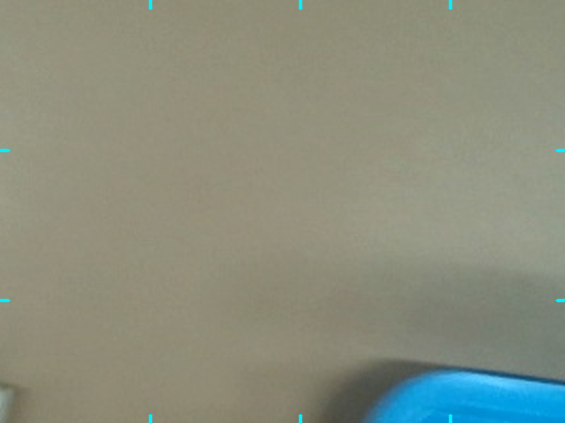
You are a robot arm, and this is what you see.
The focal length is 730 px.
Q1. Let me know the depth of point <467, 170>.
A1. ~34.1 cm

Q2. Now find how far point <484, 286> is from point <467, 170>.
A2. ~5.1 cm

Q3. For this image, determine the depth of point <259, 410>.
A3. ~32.6 cm

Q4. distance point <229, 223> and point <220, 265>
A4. ~1.9 cm

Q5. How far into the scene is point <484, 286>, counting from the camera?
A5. ~34.1 cm

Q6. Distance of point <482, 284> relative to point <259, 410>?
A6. ~11.4 cm

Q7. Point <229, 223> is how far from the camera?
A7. ~32.5 cm

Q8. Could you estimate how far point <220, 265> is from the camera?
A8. ~32.4 cm

